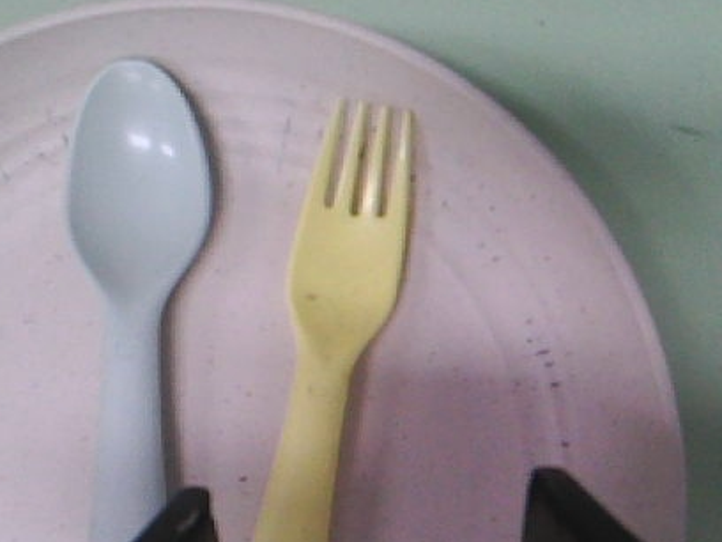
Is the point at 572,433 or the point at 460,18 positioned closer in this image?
the point at 572,433

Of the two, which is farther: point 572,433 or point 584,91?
point 584,91

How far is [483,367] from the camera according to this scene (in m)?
0.202

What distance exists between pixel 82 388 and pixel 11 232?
1.62 inches

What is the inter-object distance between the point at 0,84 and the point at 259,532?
118mm

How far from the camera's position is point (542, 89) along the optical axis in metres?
0.215

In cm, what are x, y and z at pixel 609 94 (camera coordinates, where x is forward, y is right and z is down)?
(21.4, 6.0, -4.3)

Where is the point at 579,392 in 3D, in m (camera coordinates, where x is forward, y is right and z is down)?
(0.194, 0.049, 0.027)

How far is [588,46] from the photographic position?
8.53 inches

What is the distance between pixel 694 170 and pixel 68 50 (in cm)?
14.9

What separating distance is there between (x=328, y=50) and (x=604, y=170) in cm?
7.2

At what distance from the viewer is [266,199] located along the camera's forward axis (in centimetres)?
21.0

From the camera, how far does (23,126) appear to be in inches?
8.30

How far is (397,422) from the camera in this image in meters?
0.199

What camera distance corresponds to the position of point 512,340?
20.2 centimetres

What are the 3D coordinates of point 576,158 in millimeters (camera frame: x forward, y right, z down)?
(212, 52, -27)

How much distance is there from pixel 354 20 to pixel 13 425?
126 millimetres

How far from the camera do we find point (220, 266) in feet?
0.677

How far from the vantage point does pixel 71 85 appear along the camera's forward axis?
0.210m
